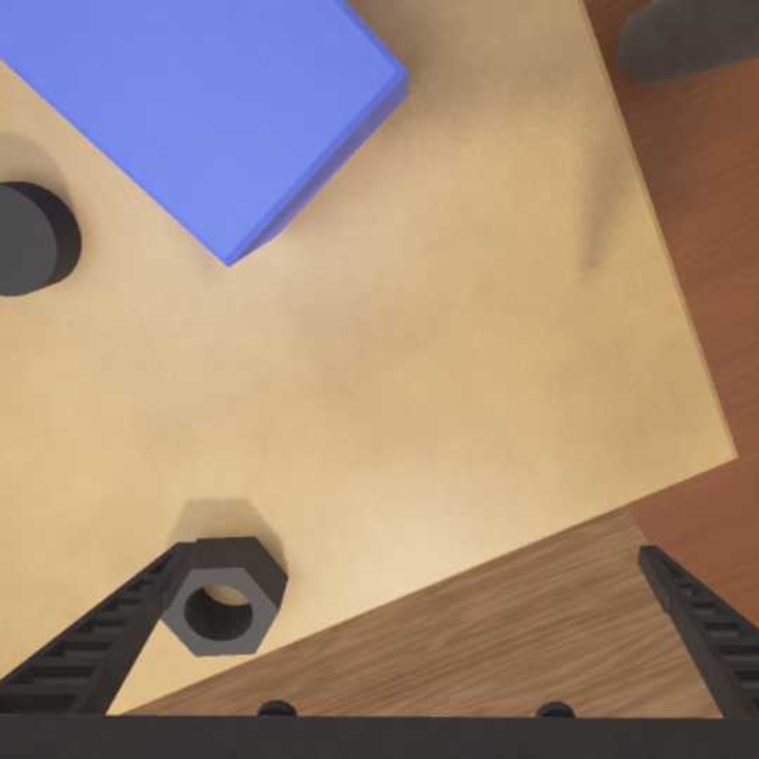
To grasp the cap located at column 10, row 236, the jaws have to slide left.
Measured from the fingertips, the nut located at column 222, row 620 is 100 mm away.
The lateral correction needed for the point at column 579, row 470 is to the right.
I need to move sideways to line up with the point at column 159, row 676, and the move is 91 mm left.
